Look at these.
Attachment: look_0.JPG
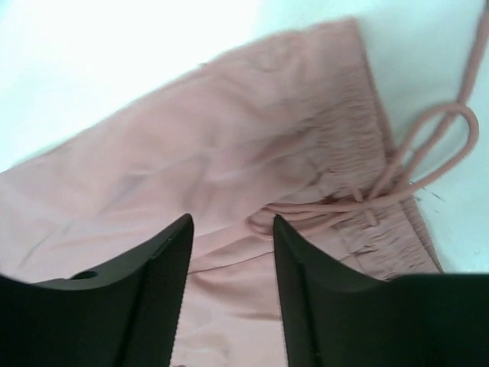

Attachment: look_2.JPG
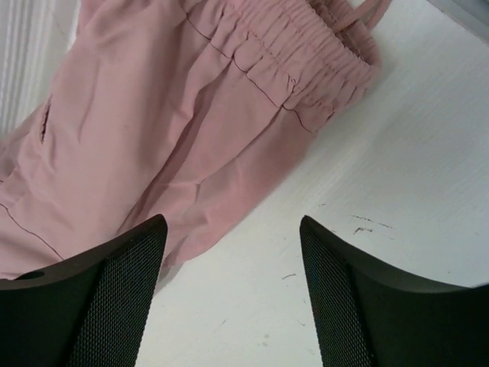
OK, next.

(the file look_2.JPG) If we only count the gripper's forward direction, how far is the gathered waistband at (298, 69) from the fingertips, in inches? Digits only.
2.5
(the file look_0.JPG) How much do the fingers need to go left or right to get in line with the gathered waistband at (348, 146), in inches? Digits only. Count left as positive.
-3.0
